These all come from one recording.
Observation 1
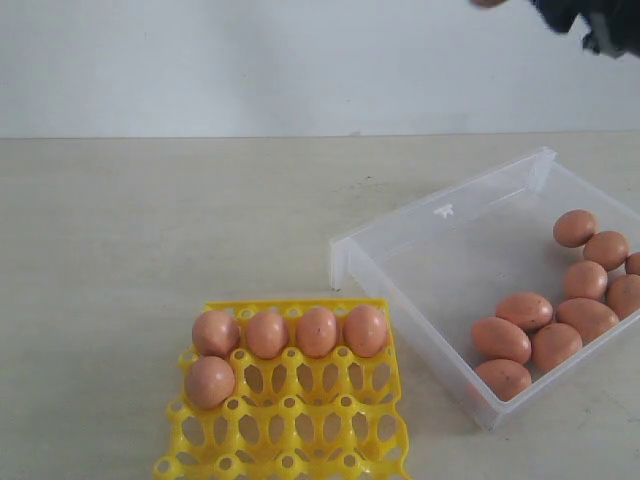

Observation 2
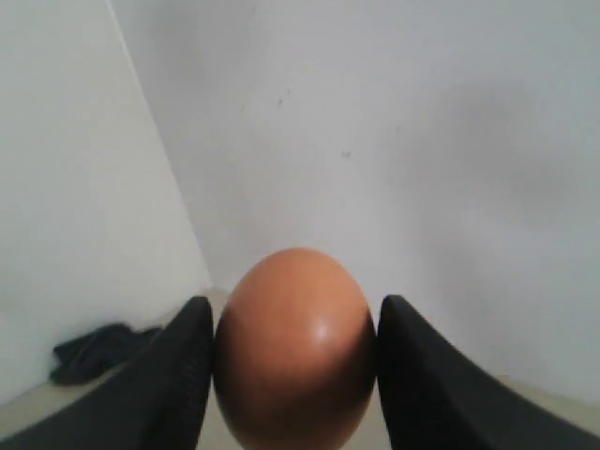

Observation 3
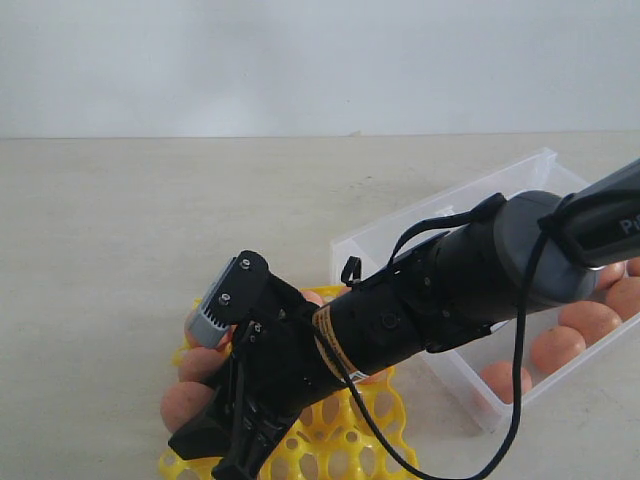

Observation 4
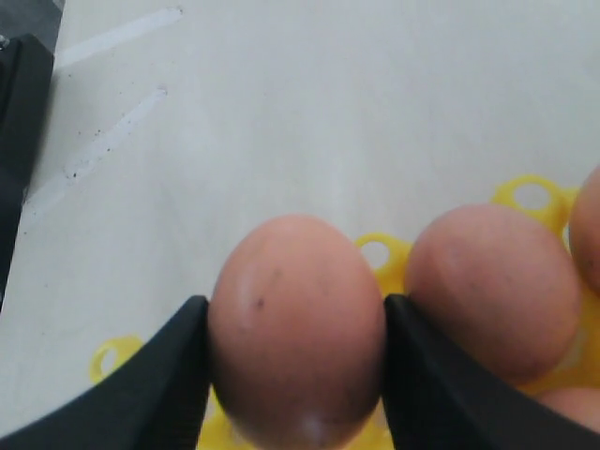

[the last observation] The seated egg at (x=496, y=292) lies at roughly 10.7 cm from the camera.
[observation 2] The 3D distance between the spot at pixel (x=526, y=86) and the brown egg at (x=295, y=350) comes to 42.9 cm.
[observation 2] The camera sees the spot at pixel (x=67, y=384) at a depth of 85.3 cm.
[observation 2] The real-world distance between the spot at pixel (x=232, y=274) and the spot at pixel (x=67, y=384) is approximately 36.6 cm.
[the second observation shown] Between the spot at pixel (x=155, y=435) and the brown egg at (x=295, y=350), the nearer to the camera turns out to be the spot at pixel (x=155, y=435).
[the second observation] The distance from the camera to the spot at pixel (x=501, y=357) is 59.0 cm.
